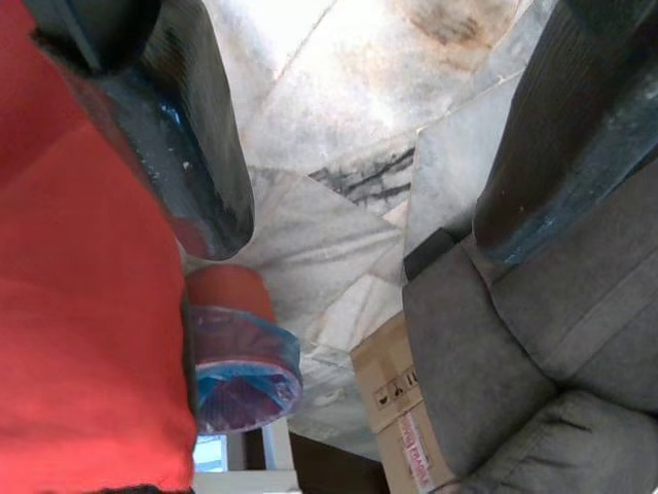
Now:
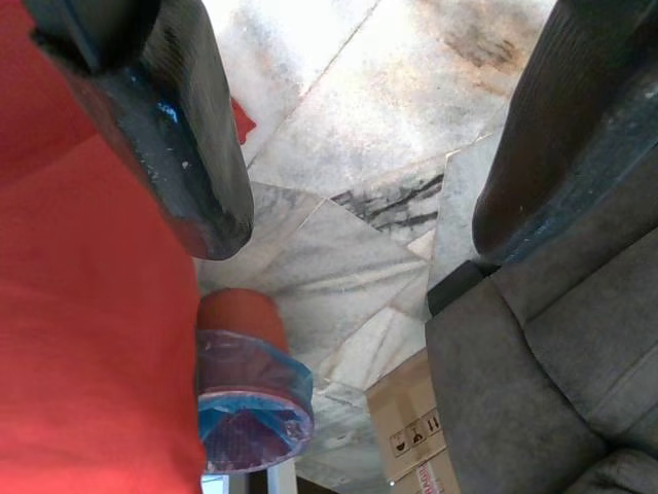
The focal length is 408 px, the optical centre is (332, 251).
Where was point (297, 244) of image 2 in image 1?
[278, 220]
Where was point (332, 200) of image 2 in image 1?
[309, 176]
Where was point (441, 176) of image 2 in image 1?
[412, 150]
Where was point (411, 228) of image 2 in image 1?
[386, 200]
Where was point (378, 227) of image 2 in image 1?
[355, 201]
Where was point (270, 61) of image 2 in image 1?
[243, 46]
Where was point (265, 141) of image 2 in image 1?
[243, 124]
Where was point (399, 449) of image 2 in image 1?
[382, 402]
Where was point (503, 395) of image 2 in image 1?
[471, 350]
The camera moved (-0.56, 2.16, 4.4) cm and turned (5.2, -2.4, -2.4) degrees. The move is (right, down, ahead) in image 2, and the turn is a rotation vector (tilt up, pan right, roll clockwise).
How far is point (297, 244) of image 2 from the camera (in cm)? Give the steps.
In image 1: (278, 220)
Lens distortion: small
Without the rotation = (278, 220) rotated by (-5.2, 2.4, 2.4) degrees = (296, 255)
Parallax in y = 255 − 244 = 11 px
Pixels from centre = 255 − 251 = 4 px
Depth = (focal length × move down − pixels from centre × move ahead) / parallax = (408 × 2.16 − 4 × 4.4) / 11 = (881.28 − 17.6) / 11 = 863.68 / 11 = 78.5 cm
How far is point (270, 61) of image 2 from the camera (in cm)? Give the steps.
In image 1: (243, 46)
Lens distortion: small
Without the rotation = (243, 46) rotated by (-5.2, 2.4, 2.4) degrees = (271, 89)
Parallax in y = 89 − 61 = 28 px
Pixels from centre = 89 − 251 = -162 px
Depth = (focal length × move down − pixels from centre × move ahead) / parallax = (408 × 2.16 − (-162) × 4.4) / 28 = (881.28 − (-712.8)) / 28 = 1594.08 / 28 = 56.9 cm
